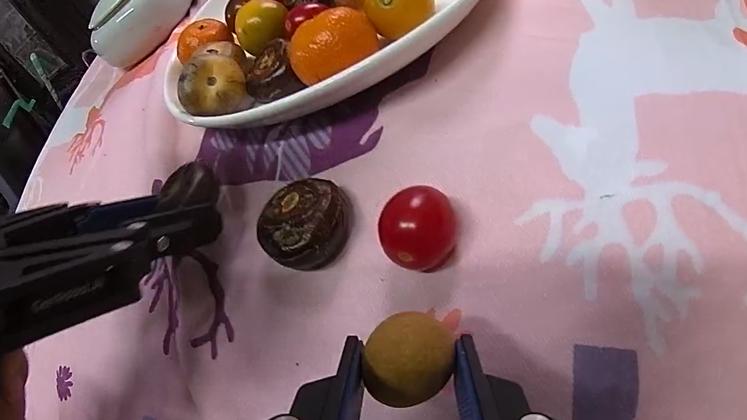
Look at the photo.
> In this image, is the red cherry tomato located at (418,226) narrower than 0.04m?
yes
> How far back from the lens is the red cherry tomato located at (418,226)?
Roughly 14.7cm from the viewpoint.
